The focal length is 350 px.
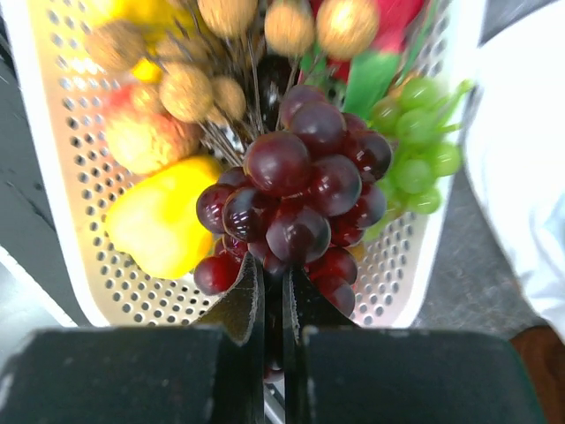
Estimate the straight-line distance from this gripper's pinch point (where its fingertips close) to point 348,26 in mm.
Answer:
107

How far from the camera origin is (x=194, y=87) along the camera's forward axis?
0.509ft

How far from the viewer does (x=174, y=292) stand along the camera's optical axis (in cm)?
28.7

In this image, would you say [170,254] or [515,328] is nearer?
[170,254]

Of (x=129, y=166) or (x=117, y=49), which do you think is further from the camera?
(x=129, y=166)

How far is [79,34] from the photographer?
0.686 feet

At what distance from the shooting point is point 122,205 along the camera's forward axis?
23.2 cm

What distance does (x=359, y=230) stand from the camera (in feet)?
0.467

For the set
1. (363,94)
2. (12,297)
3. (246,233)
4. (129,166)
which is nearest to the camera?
(246,233)

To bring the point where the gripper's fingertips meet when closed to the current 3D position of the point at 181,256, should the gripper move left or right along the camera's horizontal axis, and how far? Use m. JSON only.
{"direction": "left", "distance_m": 0.067}

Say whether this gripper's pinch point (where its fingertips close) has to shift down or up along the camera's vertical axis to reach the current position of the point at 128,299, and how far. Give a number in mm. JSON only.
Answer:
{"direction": "down", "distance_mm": 45}

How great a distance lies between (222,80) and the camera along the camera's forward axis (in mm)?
173

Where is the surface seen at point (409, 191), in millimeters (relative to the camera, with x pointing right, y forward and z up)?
(70, 188, 12)

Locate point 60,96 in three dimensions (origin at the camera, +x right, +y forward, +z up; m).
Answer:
(-0.130, 0.201, 0.068)

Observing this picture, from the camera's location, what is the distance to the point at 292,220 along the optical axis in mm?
116

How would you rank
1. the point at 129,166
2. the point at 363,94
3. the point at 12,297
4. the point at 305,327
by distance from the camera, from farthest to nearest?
the point at 12,297, the point at 129,166, the point at 363,94, the point at 305,327

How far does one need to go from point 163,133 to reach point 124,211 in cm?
5.8

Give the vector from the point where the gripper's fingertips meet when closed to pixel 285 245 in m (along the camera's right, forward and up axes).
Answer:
(0.003, -0.032, 0.010)

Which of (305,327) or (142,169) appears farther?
(142,169)

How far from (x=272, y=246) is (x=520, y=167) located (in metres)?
0.240

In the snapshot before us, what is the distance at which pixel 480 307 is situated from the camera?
1.138 ft

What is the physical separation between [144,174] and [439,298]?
295 mm

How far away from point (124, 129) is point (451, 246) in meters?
0.291

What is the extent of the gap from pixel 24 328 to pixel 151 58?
32.9cm

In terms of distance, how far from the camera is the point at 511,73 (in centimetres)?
25.0

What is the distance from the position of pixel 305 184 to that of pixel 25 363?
99 millimetres

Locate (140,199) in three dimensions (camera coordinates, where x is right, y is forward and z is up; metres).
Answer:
(-0.093, 0.229, 0.009)
